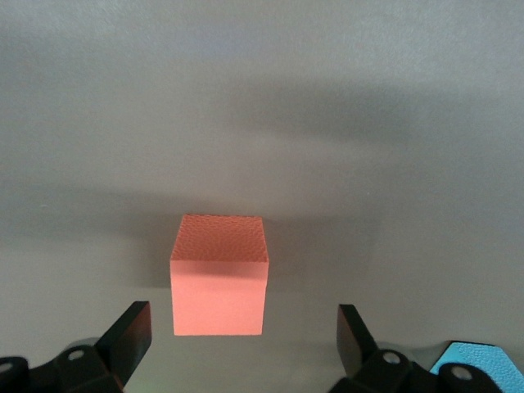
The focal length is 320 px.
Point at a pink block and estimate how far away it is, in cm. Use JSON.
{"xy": [219, 257], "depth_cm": 19.6}
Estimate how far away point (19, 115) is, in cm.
20.0
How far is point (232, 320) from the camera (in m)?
0.21
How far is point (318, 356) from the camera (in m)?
0.32
